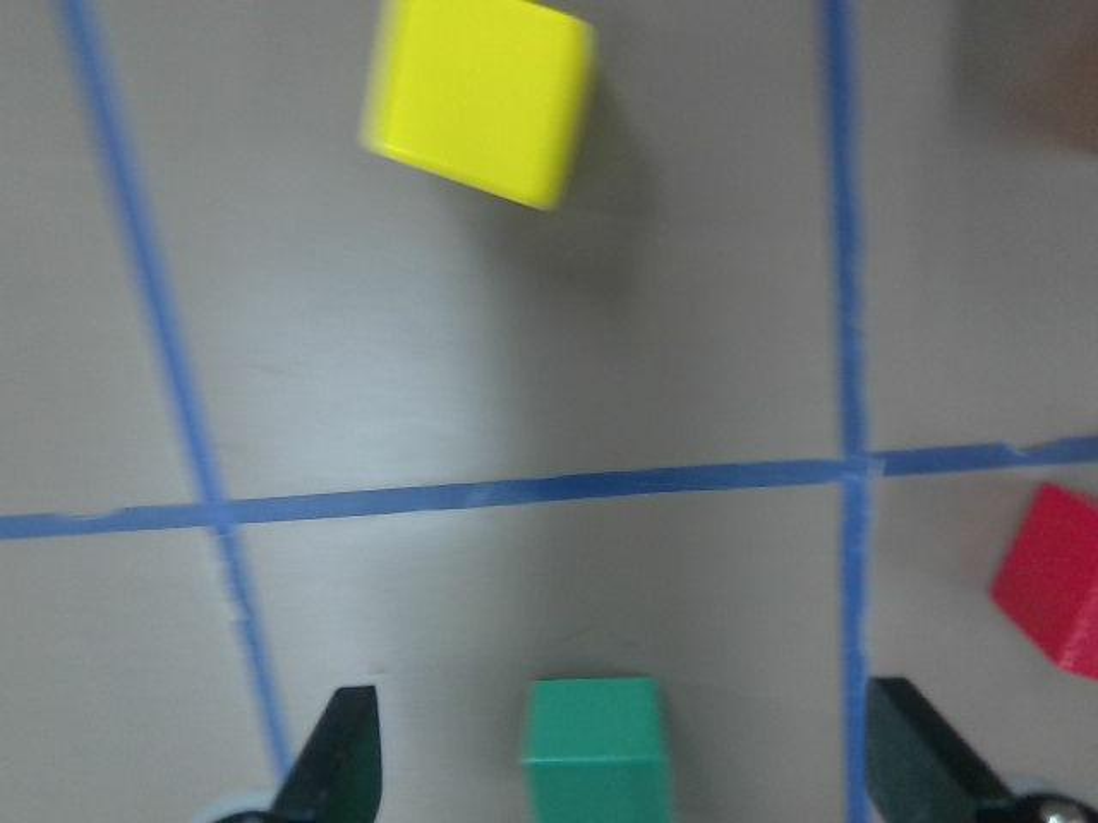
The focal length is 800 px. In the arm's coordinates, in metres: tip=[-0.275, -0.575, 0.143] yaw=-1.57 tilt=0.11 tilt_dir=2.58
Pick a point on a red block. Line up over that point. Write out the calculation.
Red block: pixel (1047, 583)
Where the gripper would land: (611, 489)
Gap right in the picture ≈ 0.150 m
Gap up in the picture ≈ -0.027 m
Picture right, in the arm's axes = (cos(yaw), sin(yaw)) = (cos(-1.57), sin(-1.57)) = (0.001, -1.000)
Picture up, in the arm's axes = (-sin(yaw), cos(yaw)) = (1.000, 0.001)
Move = gap right × picture right + gap up × picture up = 0.150 × (0.001, -1.000) + (-0.027) × (1.000, 0.001) = (-0.027, -0.150) m
New position = tip + move = (-0.275, -0.575) + (-0.027, -0.150) = (-0.302, -0.725) m
Distance to move = √((-0.027)² + (-0.150)²) = 0.152 m
Lined up before the move (within 0.02 m)? 0.152 ≥ 0.02, so no
